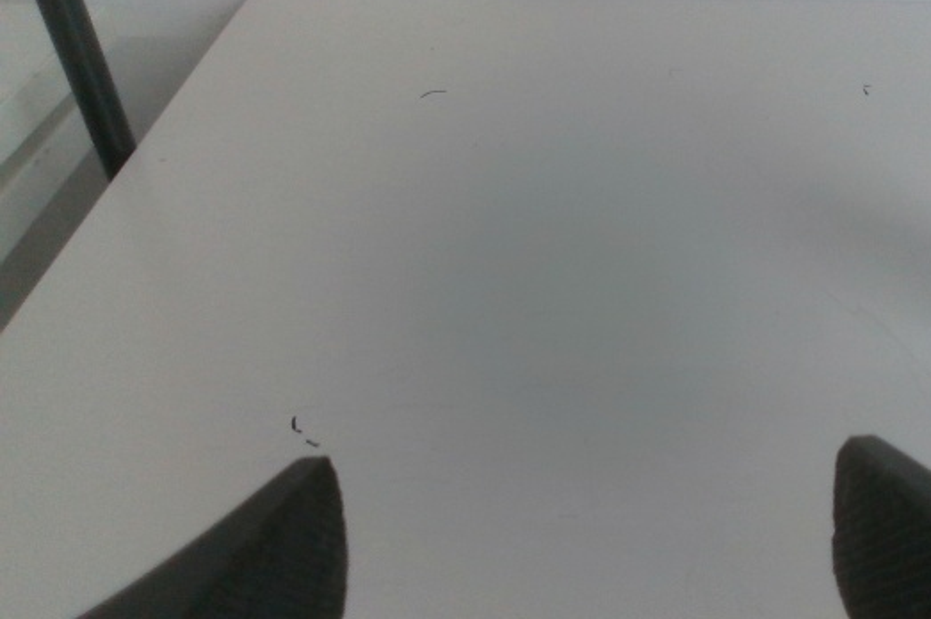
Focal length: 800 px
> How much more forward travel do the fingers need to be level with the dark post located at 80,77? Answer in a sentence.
The forward offset of the dark post located at 80,77 from the gripper's fingertips along the approach axis is 28.7 centimeters.
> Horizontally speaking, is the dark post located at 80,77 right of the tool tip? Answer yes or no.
No
